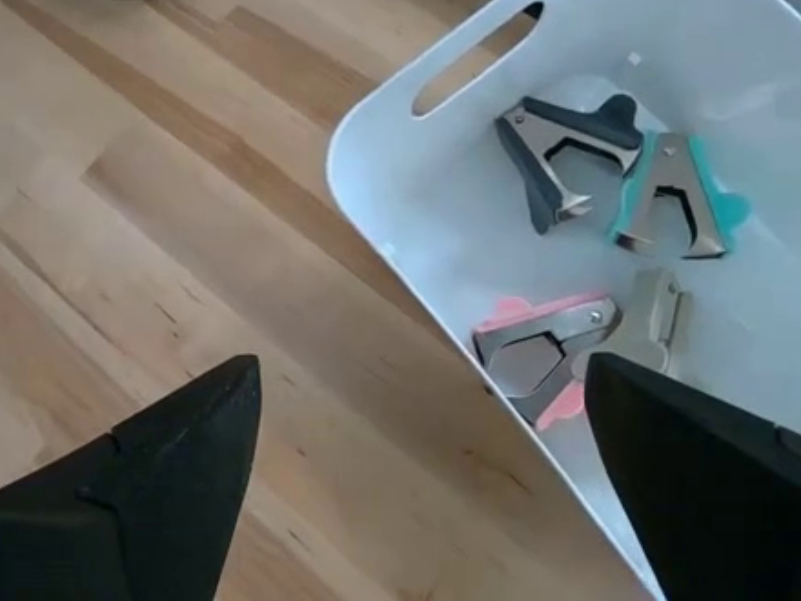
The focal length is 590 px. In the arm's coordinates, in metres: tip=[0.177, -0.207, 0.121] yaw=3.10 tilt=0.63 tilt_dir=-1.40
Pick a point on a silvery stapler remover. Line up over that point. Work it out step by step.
Silvery stapler remover: pixel (574, 321)
Spot straight below the gripper: (455, 401)
Error right in the image ≈ 0.045 m
Error up in the image ≈ 0.028 m
Image right, in the arm's axes = (cos(yaw), sin(yaw)) = (cos(3.10), sin(3.10)) = (-0.999, 0.042)
Image up, in the arm's axes = (-sin(yaw), cos(yaw)) = (-0.042, -0.999)
Move = error right * image right + error up * image up = 0.045 * (-0.999, 0.042) + 0.028 * (-0.042, -0.999) = (-0.046, -0.026) m
Target = tip + move = (0.177, -0.207) + (-0.046, -0.026) = (0.131, -0.233) m
Length of the move = sqrt((-0.046)^2 + (-0.026)^2) = 0.053 m
Lined up to begin with (within 0.02 m)? 0.053 >= 0.02, so no
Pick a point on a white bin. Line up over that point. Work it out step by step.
White bin: pixel (667, 28)
Spot straight below the gripper: (455, 401)
Error right in the image ≈ 0.080 m
Error up in the image ≈ 0.125 m
Image right, in the arm's axes = (cos(yaw), sin(yaw)) = (cos(3.10), sin(3.10)) = (-0.999, 0.042)
Image up, in the arm's axes = (-sin(yaw), cos(yaw)) = (-0.042, -0.999)
Move = error right * image right + error up * image up = 0.080 * (-0.999, 0.042) + 0.125 * (-0.042, -0.999) = (-0.085, -0.122) m
Target = tip + move = (0.177, -0.207) + (-0.085, -0.122) = (0.092, -0.329) m
Length of the move = sqrt((-0.085)^2 + (-0.122)^2) = 0.149 m
Lined up to begin with (within 0.02 m)? 0.149 >= 0.02, so no
